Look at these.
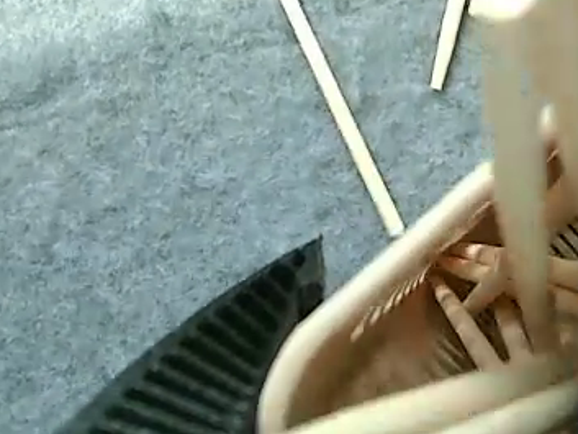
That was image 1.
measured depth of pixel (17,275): 10 inches.
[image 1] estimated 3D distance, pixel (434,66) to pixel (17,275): 6 inches.
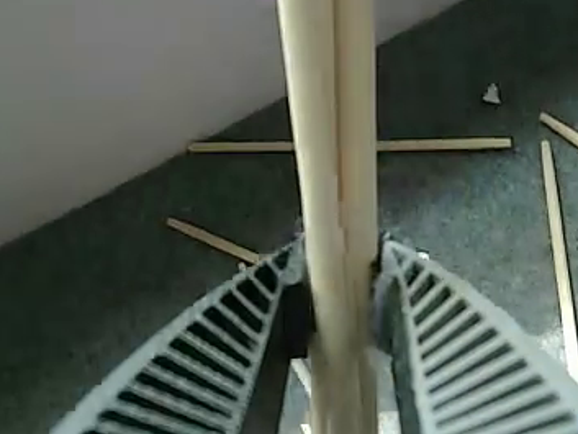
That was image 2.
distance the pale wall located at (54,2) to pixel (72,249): 6 inches.
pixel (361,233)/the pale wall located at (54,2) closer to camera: Pixel (361,233).
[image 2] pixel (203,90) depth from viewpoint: 17 inches.
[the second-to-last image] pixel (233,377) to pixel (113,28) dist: 7 inches.
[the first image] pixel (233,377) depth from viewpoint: 4 inches.
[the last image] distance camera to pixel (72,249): 18 inches.
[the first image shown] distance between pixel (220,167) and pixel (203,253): 1 inch.
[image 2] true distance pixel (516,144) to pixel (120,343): 9 inches.
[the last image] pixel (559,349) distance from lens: 13 inches.
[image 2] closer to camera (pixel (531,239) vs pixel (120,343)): Pixel (531,239).
